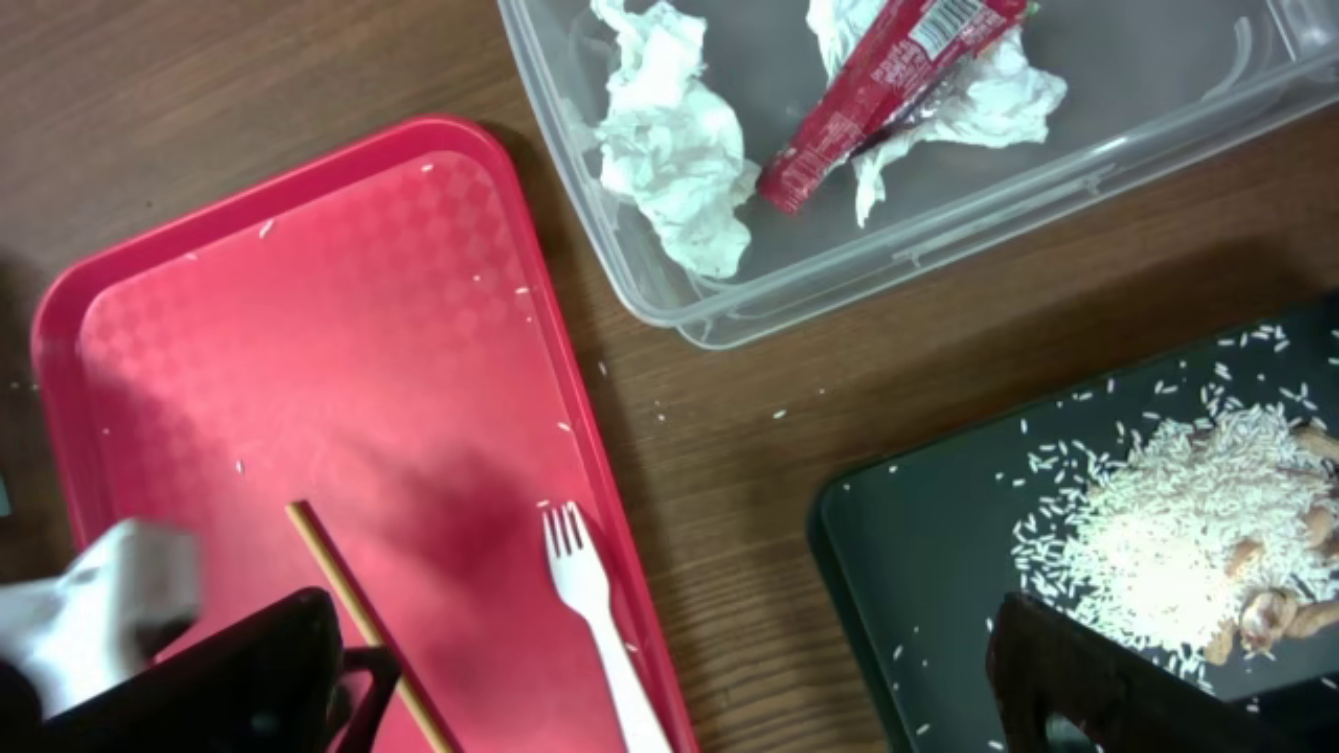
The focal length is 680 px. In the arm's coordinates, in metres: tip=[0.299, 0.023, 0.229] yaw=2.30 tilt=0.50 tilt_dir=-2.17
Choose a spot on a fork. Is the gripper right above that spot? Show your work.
Fork: pixel (574, 561)
Where the gripper would land: (730, 475)
Offset right in the picture ≈ -0.076 m
Offset up in the picture ≈ -0.042 m
Picture right, in the arm's axes = (cos(yaw), sin(yaw)) = (cos(2.30), sin(2.30)) = (-0.666, 0.746)
Picture up, in the arm's axes = (-sin(yaw), cos(yaw)) = (-0.746, -0.666)
Move = offset right * picture right + offset up * picture up = -0.076 * (-0.666, 0.746) + (-0.042) * (-0.746, -0.666) = (0.082, -0.029) m
Target = tip + move = (0.299, 0.023) + (0.082, -0.029) = (0.381, -0.006) m
Distance to move = sqrt(0.082^2 + (-0.029)^2) = 0.087 m
Lined up (within 0.02 m)? 0.087 >= 0.02, so no
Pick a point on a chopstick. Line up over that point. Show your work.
Chopstick: pixel (314, 534)
Where the gripper would land: (730, 475)
Offset right in the picture ≈ -0.211 m
Offset up in the picture ≈ -0.032 m
Picture right, in the arm's axes = (cos(yaw), sin(yaw)) = (cos(2.30), sin(2.30)) = (-0.666, 0.746)
Picture up, in the arm's axes = (-sin(yaw), cos(yaw)) = (-0.746, -0.666)
Move = offset right * picture right + offset up * picture up = -0.211 * (-0.666, 0.746) + (-0.032) * (-0.746, -0.666) = (0.164, -0.136) m
Target = tip + move = (0.299, 0.023) + (0.164, -0.136) = (0.463, -0.113) m
Distance to move = sqrt(0.164^2 + (-0.136)^2) = 0.213 m
Lined up already (within 0.02 m)? 0.213 >= 0.02, so no
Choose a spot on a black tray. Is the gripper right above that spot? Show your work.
Black tray: pixel (913, 542)
Where the gripper would land: (730, 475)
Offset right in the picture ≈ 0.084 m
Offset up in the picture ≈ -0.029 m
Picture right, in the arm's axes = (cos(yaw), sin(yaw)) = (cos(2.30), sin(2.30)) = (-0.666, 0.746)
Picture up, in the arm's axes = (-sin(yaw), cos(yaw)) = (-0.746, -0.666)
Move = offset right * picture right + offset up * picture up = 0.084 * (-0.666, 0.746) + (-0.029) * (-0.746, -0.666) = (-0.034, 0.082) m
Target = tip + move = (0.299, 0.023) + (-0.034, 0.082) = (0.265, 0.105) m
Distance to move = sqrt((-0.034)^2 + 0.082^2) = 0.089 m
Lined up (within 0.02 m)? 0.089 >= 0.02, so no
